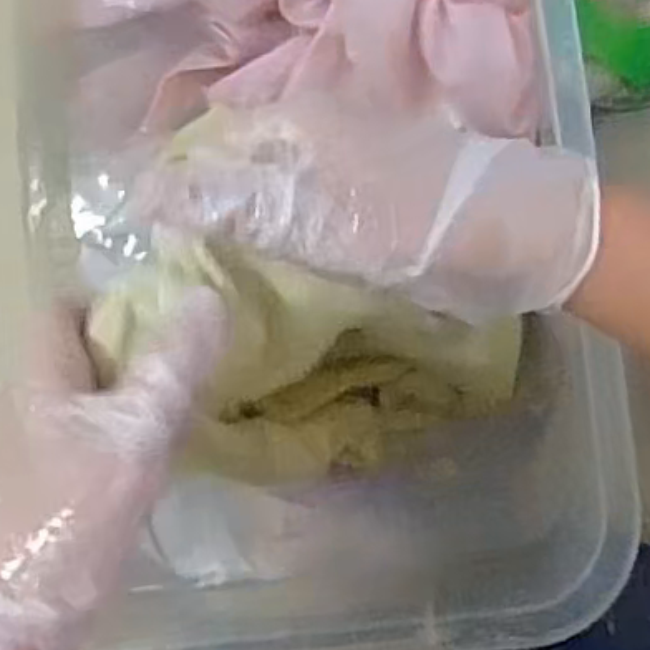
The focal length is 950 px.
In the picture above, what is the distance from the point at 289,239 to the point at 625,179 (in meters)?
0.545

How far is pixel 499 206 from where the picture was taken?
29.0 cm

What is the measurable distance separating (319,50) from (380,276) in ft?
0.944

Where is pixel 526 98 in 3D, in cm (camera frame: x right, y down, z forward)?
(11.2, -12.6, 51.0)

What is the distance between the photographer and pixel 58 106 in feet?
1.940

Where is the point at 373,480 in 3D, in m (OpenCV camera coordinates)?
(0.030, 0.089, 0.571)

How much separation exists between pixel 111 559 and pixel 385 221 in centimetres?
12.7

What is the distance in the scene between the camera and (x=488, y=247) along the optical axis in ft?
0.957

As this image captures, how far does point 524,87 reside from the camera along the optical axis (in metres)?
0.505

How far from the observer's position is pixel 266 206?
289 mm

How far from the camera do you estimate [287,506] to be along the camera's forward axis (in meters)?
0.574

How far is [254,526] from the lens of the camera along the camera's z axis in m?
0.578

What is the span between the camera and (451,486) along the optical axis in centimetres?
56.7

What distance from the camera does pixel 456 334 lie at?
0.451 metres

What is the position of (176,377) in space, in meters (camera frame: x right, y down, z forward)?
(-0.044, 0.015, 0.294)
